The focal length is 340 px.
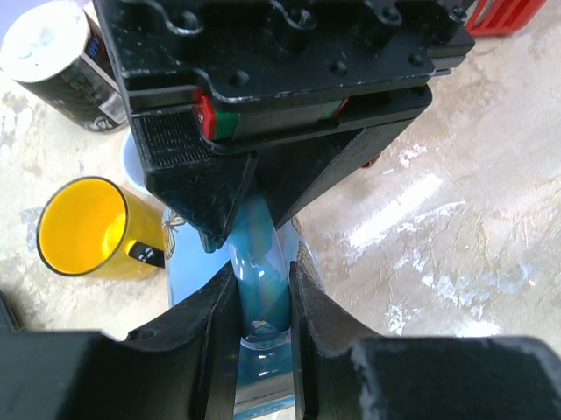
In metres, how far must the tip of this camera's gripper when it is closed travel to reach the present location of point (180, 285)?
0.042

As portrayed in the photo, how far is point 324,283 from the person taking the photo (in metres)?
0.324

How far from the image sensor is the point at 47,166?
0.420 meters

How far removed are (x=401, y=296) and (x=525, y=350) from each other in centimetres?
29.5

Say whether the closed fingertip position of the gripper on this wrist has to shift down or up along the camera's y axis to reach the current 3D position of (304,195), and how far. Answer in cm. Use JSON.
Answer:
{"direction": "up", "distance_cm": 3.0}

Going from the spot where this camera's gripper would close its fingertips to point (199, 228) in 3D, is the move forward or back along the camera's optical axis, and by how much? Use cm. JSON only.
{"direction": "back", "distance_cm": 4.1}

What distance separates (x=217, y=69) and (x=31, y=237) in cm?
44.7

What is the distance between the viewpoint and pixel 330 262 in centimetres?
32.9

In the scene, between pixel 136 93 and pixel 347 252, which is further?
pixel 347 252

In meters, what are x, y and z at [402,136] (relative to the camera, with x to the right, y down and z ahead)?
(0.120, -0.079, 0.351)

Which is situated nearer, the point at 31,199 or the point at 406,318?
the point at 406,318

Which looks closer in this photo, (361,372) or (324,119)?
(361,372)

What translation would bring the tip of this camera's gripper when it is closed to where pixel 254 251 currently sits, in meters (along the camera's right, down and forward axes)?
(-0.003, -0.011, -0.030)

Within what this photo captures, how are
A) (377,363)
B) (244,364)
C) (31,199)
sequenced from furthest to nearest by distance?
(31,199) > (244,364) > (377,363)

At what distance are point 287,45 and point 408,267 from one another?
28.8cm

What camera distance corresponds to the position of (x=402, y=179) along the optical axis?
0.339m

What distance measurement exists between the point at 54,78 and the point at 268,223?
31.8cm

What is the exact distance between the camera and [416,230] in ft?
1.060

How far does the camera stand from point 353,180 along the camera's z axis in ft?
1.139

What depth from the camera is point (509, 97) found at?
0.343 meters

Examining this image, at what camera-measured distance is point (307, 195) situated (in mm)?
118

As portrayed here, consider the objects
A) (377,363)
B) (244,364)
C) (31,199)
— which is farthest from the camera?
(31,199)

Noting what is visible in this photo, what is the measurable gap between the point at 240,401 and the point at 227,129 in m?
0.097

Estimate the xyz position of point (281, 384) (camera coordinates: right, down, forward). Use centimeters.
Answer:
(-0.2, 6.1, 12.0)

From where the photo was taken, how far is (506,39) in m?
0.360

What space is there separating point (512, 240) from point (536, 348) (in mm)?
327

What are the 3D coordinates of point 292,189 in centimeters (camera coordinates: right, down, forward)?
(0.2, -0.8, 12.0)
